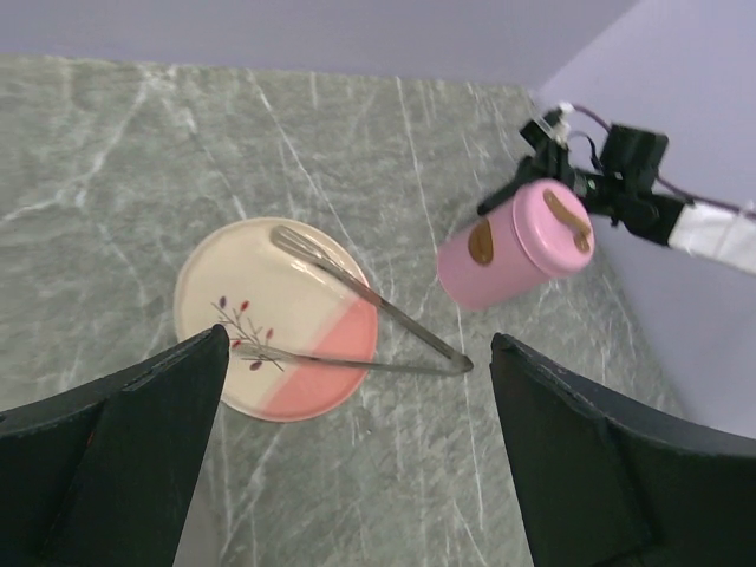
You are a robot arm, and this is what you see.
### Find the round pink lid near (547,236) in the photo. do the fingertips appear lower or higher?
The fingertips are lower in the photo.

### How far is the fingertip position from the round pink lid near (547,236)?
Approximately 393 millimetres.

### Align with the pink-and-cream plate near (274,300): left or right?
It's left for the pink-and-cream plate near (274,300).

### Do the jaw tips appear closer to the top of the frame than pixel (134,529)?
Yes.

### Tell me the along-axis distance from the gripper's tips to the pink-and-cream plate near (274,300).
About 202 millimetres.

